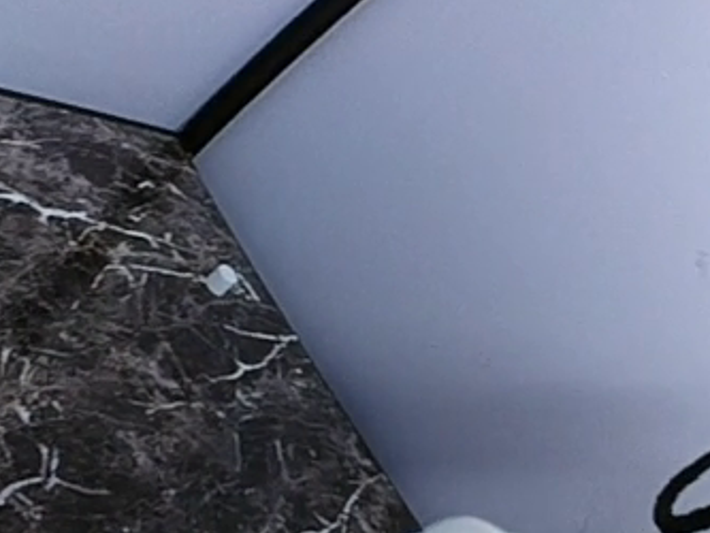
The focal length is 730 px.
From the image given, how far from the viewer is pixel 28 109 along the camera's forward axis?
65.4 centimetres

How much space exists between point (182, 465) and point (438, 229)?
1.344ft

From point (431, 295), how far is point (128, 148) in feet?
1.22

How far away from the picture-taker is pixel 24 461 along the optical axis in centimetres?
41.1

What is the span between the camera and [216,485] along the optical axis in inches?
21.12

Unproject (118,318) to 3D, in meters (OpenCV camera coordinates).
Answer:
(-0.193, 0.040, 0.576)

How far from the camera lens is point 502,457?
768 mm

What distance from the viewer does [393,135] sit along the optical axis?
84.0 centimetres

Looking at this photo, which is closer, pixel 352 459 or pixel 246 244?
pixel 352 459

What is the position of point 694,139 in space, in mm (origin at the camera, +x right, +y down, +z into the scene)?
(345, -136, 690)

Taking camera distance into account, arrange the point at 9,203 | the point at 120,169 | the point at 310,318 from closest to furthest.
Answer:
the point at 9,203
the point at 120,169
the point at 310,318

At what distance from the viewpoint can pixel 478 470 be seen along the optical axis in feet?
2.55

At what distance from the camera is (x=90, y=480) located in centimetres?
44.3

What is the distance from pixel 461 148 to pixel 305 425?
13.63 inches

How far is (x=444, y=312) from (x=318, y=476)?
9.75 inches

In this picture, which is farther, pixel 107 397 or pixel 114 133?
pixel 114 133

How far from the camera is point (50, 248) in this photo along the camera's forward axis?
562 mm

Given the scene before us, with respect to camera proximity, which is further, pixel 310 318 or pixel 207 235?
pixel 310 318

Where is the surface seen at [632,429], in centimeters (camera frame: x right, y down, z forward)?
(28.6, 16.8, 70.7)

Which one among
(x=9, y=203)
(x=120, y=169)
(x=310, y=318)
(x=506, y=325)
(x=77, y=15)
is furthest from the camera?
(x=310, y=318)

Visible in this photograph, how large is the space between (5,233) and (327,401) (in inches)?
14.74

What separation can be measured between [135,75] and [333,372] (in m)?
0.41

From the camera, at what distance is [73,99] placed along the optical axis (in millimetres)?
749
